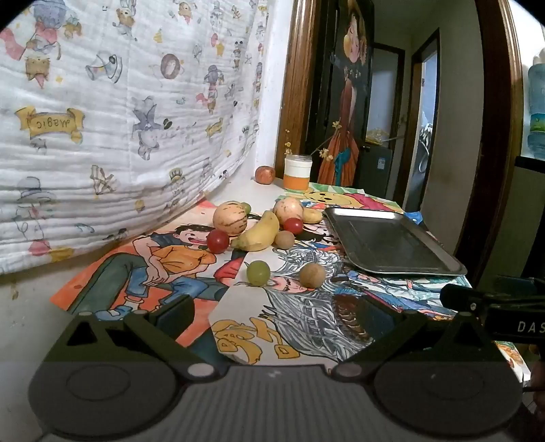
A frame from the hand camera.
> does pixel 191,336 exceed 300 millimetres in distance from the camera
No
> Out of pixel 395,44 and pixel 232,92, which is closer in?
The closer one is pixel 232,92.
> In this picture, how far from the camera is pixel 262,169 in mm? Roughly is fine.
Estimated at 778 millimetres.
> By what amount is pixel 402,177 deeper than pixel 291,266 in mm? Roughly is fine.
Pixel 402,177 is 2091 millimetres farther back.
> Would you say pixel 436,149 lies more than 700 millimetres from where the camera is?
Yes
